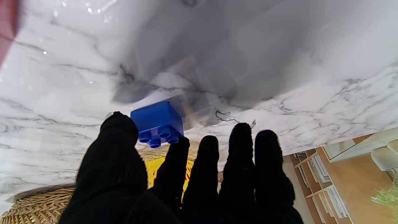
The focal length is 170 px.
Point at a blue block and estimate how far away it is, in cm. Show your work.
Position in the image: (157, 122)
Opposite edges: (151, 104), (164, 142)
Apparent span = √((164 - 151)² + (142 - 104)²) = 40 px
True span ≈ 3.1 cm
Distance from the camera = focal length · true span / apparent span = 170 · 3.1 / 40 = 13.2 cm
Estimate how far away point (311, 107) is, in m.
0.18
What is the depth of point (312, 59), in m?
0.11
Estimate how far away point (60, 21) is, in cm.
6.7
